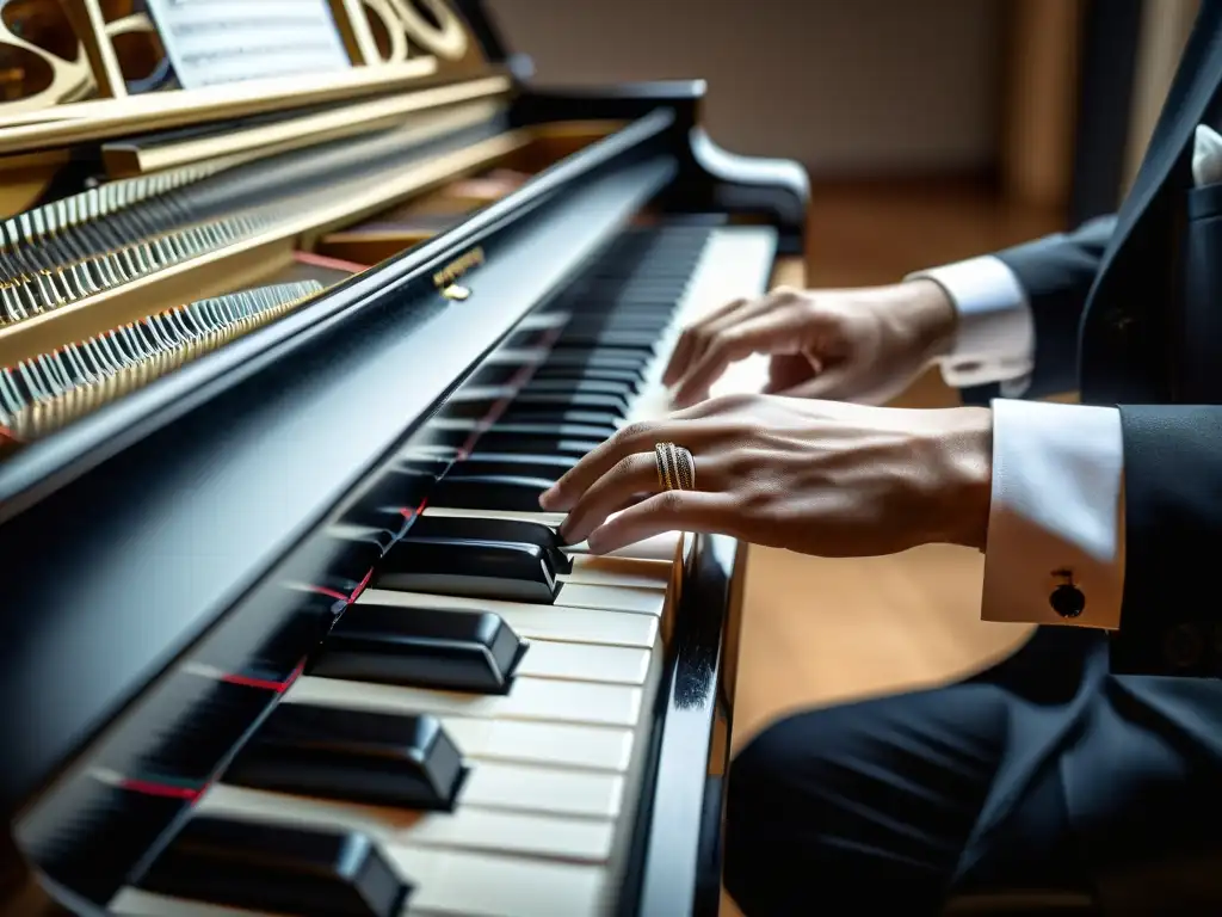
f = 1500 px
Q1. Okay, the black piano key located at (351, 757) versus the white shirt cuff located at (1056, 512): which one's closer to the camera?
A1. the black piano key

Q2. How far is the white piano key located at (425, 825) from where the picture was taken? No need to be exact. Write numbers in words.
A2. nineteen inches

Q3. Can you see whether the black suit sleeve located at (1054, 301) or the spot at (604, 734) is farther from the camera?
A3. the black suit sleeve located at (1054, 301)

Q4. How far back from the lens is the spot at (133, 621)? No need to be exact. Write numbers in words.
A4. eighteen inches

Q5. Are the camera and the spot at (709, 455) separated by more than 40 inches?
A5. no

Q6. depth from camera for the spot at (170, 711)
No need to be exact. Write numbers in words.
A6. eighteen inches

